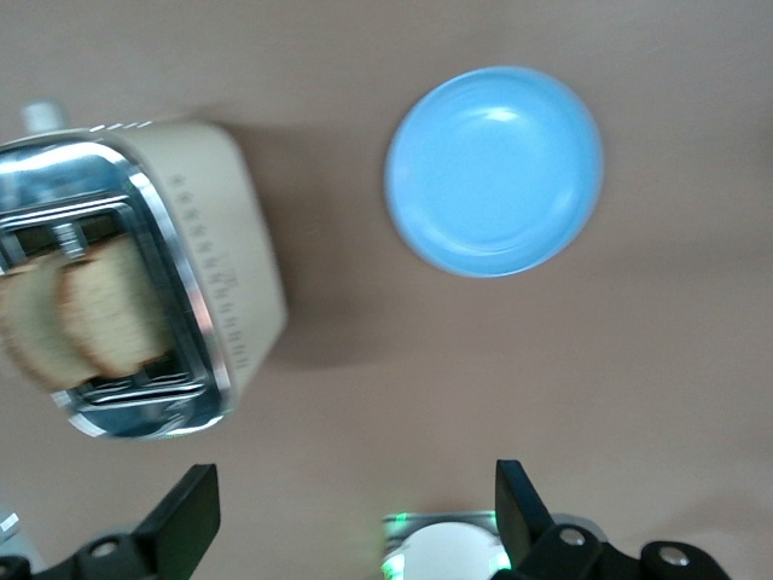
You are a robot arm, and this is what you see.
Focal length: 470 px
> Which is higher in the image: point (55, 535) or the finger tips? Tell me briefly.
The finger tips are higher in the image.
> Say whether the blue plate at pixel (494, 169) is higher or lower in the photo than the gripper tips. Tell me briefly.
The blue plate at pixel (494, 169) is higher in the photo.
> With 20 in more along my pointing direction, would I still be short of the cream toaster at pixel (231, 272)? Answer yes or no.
no
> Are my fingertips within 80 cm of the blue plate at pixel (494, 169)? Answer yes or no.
yes
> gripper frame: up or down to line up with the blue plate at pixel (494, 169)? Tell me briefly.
Move the gripper up.
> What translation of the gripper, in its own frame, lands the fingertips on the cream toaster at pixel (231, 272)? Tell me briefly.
It's 12.6 cm left, 6.1 cm up and 24.0 cm forward.
